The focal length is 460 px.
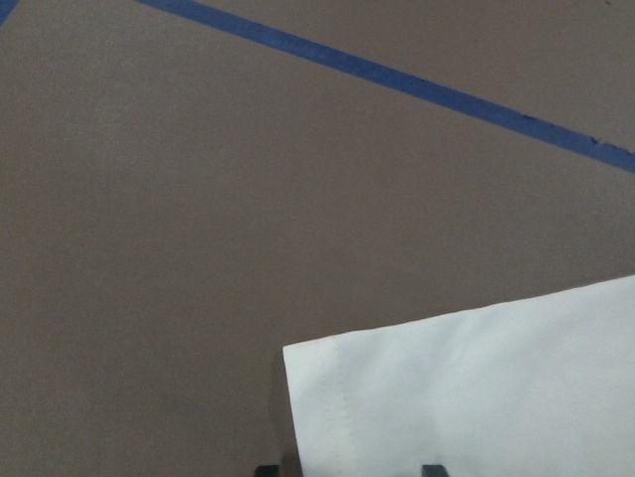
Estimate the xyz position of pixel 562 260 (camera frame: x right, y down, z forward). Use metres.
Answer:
(0.095, 0.008, 0.179)

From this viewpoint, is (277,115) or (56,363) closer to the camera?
(56,363)

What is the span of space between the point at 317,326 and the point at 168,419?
6.0 cm

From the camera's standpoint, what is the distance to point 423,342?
0.168 metres

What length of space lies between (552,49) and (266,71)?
0.425 feet

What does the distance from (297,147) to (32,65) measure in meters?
0.122

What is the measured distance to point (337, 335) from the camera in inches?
6.60

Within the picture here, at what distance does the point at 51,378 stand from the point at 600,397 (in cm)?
19.4

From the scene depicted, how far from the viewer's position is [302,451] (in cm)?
15.6

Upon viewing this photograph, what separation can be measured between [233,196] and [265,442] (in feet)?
0.301

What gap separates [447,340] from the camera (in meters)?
0.169

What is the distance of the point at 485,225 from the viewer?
0.599 ft

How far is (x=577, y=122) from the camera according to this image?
19.8cm

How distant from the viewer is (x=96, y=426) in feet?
0.517

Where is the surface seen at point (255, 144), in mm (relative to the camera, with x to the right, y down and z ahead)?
(-26, -40, 191)

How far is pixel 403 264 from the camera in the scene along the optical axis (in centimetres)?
17.7

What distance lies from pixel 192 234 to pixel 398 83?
10.8 centimetres

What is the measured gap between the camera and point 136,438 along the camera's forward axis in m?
0.157

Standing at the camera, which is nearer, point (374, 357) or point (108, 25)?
point (374, 357)

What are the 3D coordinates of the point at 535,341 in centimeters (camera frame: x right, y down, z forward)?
(8.0, 3.7, 16.9)

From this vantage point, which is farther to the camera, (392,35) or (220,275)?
(392,35)
